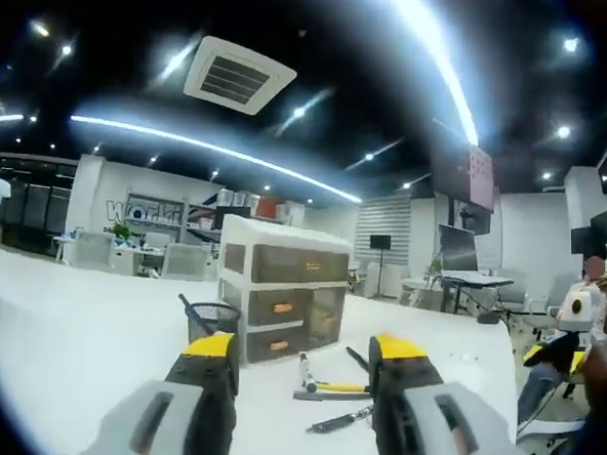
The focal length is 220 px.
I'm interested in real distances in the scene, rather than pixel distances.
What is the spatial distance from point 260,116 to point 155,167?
325.7cm

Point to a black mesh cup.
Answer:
(212, 320)

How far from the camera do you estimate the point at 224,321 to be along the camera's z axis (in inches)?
10.42

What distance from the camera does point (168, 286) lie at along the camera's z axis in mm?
733

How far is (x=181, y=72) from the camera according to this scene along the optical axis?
68.29 inches

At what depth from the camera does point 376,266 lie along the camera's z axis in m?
4.786

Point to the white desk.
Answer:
(76, 333)

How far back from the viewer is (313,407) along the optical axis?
0.670 feet

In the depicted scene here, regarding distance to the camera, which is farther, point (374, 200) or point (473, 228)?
point (374, 200)

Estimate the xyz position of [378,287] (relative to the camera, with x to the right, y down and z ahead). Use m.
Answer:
(1.754, 1.388, 4.688)

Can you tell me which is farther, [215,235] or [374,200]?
[374,200]

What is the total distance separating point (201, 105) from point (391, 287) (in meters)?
5.016

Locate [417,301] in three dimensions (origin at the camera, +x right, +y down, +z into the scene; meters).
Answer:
(1.296, 0.833, 2.104)

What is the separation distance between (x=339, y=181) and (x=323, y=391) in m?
4.859

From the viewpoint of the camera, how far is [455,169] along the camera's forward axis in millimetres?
791

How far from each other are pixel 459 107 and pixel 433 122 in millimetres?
1561

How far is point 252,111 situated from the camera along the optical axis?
219.2 centimetres

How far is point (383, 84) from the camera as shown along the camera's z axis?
191.5cm

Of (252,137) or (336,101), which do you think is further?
(252,137)
